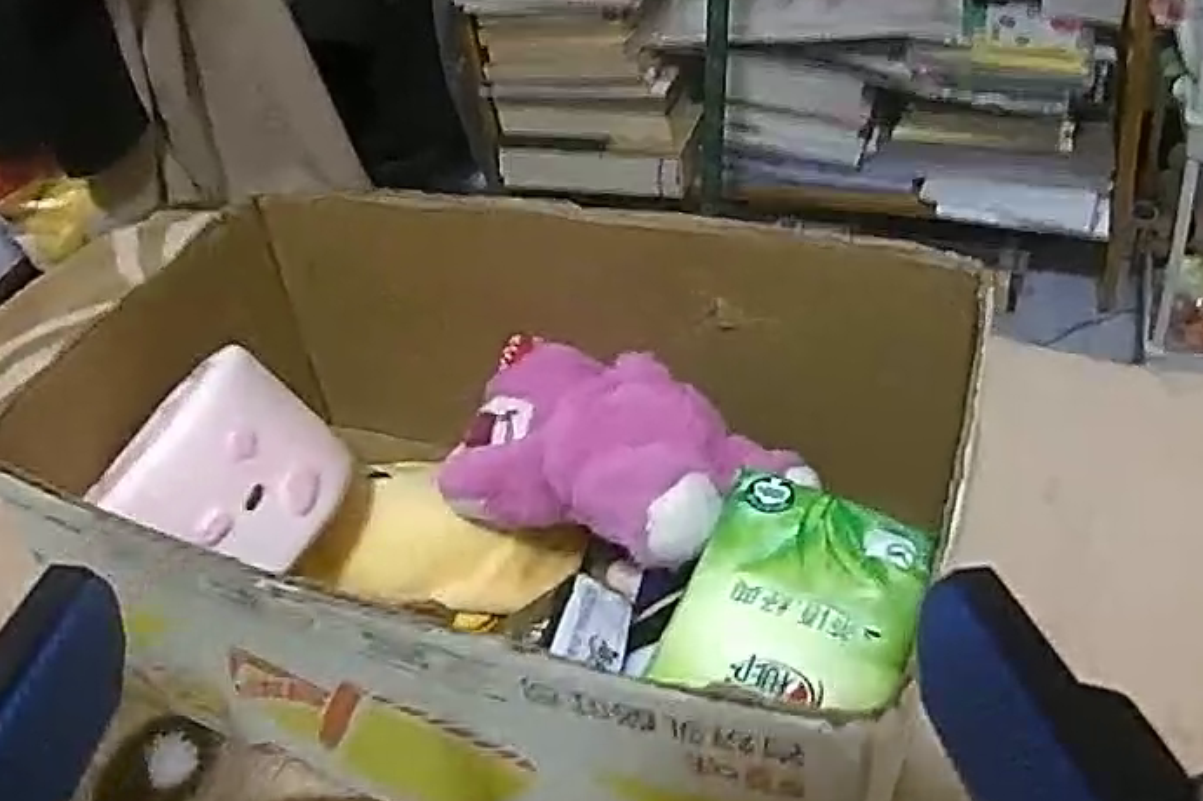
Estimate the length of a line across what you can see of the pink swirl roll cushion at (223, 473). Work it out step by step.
Physical size ≈ 5.6 cm
Edges: (153, 414), (310, 546)
Size in pixels = √((310 - 153)² + (546 - 414)²) = 205 px
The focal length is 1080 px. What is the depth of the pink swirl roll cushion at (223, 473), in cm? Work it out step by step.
Distance = focal length × physical size / size in pixels = 1080 × 5.6 / 205 = 29.5 cm
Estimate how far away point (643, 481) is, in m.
0.251
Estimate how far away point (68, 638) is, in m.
0.094
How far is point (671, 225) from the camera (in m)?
0.301
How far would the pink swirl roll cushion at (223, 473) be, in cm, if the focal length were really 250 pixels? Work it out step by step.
Distance = focal length × physical size / size in pixels = 250 × 5.6 / 205 = 6.8 cm
